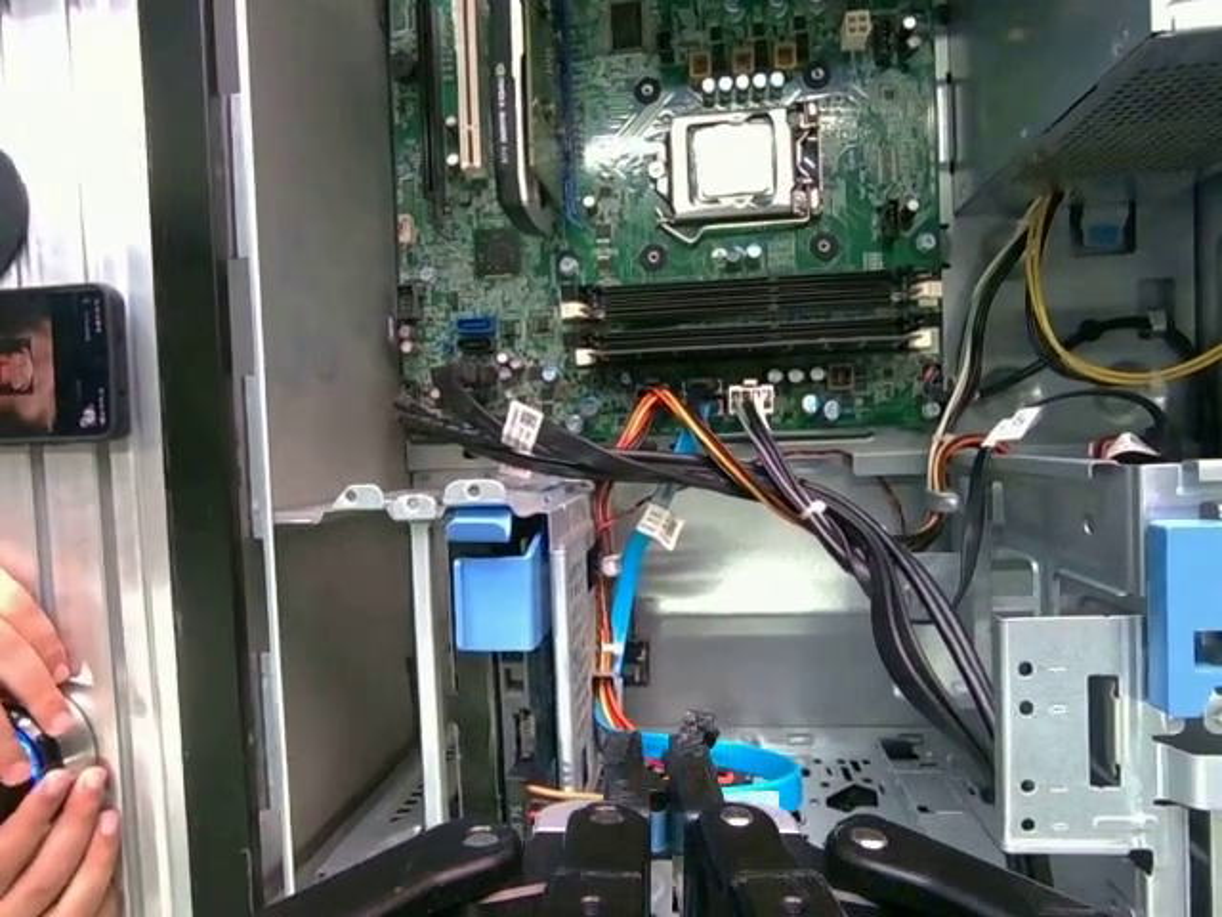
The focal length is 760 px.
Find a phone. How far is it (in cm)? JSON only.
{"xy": [62, 333], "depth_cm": 38.4}
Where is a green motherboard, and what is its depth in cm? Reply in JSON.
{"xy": [676, 191], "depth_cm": 33.6}
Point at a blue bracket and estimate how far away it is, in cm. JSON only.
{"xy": [1180, 545], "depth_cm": 17.6}
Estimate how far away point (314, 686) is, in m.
0.268
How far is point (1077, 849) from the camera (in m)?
0.191
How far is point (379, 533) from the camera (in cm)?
33.6
